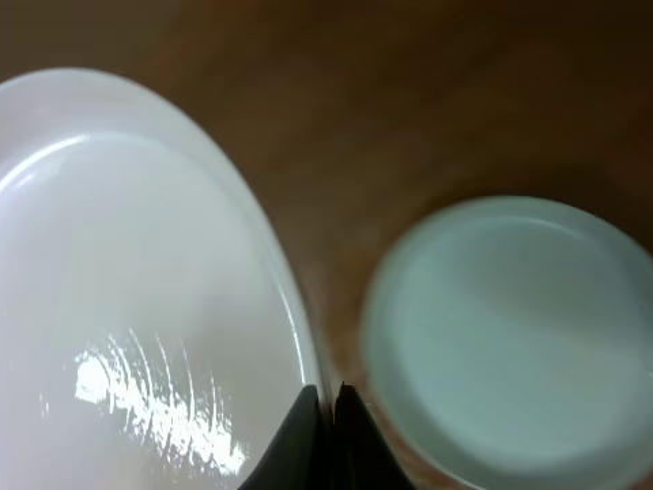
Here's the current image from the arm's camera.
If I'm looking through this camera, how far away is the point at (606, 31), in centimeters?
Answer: 27.7 cm
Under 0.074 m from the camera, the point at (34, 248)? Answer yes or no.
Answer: no
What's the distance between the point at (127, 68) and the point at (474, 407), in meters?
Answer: 0.454 m
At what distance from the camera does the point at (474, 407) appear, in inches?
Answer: 11.8 in
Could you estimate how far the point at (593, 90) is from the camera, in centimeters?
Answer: 27.8 cm
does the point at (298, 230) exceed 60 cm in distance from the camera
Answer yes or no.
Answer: no
